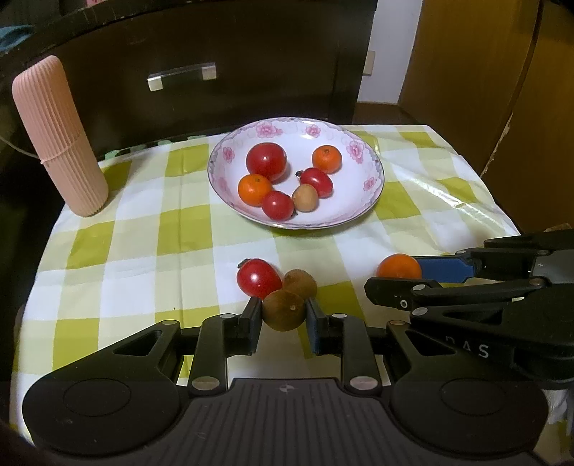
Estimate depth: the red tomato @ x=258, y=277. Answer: ~19.8 cm
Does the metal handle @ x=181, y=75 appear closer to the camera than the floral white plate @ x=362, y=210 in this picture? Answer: Nope
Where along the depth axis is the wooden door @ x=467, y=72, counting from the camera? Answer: ~52.0 cm
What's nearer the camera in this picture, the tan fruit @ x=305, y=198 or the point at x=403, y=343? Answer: The point at x=403, y=343
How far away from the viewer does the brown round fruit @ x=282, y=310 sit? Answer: ~14.0 cm
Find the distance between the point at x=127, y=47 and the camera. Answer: ~22.8 cm
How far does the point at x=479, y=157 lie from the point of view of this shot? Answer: ~59.2 cm
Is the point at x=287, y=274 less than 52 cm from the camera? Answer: Yep
